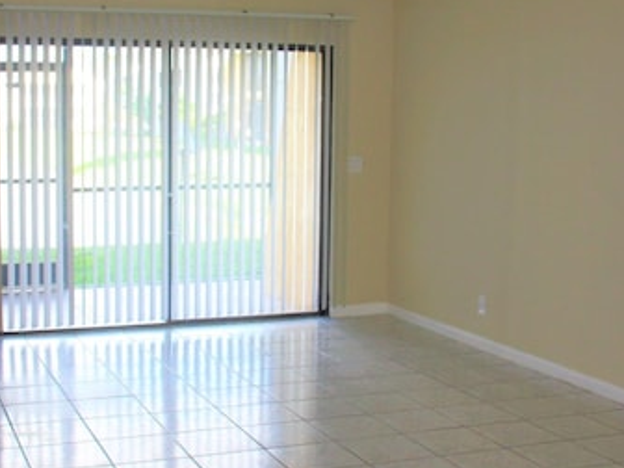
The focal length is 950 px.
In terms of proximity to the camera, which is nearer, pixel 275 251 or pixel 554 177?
pixel 554 177

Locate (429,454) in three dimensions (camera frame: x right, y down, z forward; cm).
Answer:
(53, 100, 446)

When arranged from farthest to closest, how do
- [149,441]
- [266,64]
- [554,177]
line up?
[266,64]
[554,177]
[149,441]

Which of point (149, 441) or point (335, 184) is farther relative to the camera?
point (335, 184)

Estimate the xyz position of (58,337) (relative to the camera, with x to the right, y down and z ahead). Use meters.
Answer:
(-1.75, 0.71, 6.48)

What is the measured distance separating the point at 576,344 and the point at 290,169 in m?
2.50

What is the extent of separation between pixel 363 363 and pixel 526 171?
1556 millimetres

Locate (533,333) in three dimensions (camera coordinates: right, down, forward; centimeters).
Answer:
(134, 60, 597)

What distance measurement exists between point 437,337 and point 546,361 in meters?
1.10

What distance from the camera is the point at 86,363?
5.84 metres

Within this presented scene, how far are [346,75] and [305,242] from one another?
1.30 meters

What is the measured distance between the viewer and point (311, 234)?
7.30 meters

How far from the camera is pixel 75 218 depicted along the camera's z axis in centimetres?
649

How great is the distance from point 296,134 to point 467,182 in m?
1.35

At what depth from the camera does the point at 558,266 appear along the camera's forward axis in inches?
225

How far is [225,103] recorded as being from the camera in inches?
268

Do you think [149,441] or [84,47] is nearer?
[149,441]

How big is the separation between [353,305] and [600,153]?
8.68 ft

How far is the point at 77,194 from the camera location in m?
6.47

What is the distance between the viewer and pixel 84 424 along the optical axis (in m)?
4.68

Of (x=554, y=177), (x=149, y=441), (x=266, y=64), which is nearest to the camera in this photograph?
(x=149, y=441)

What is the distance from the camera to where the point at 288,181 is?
7.12 m

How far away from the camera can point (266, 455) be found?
4349mm
